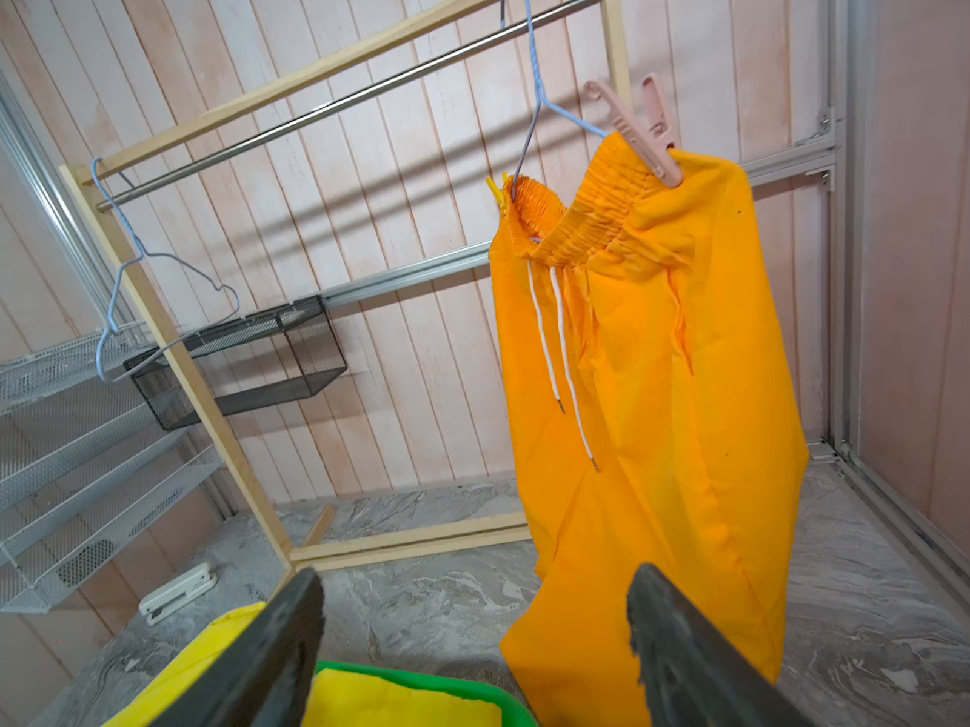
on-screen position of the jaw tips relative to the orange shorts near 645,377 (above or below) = below
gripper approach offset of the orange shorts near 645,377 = 23 centimeters
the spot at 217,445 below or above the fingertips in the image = above
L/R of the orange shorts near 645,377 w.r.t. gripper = right
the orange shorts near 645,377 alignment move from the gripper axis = 14 centimeters to the right and 8 centimeters down
